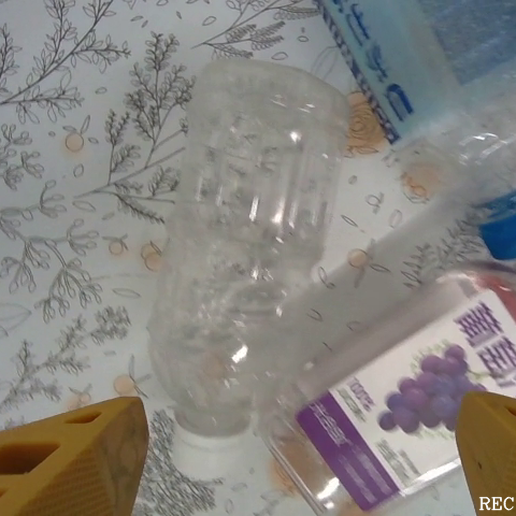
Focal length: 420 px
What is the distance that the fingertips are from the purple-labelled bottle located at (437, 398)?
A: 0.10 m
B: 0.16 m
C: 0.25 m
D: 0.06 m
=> A
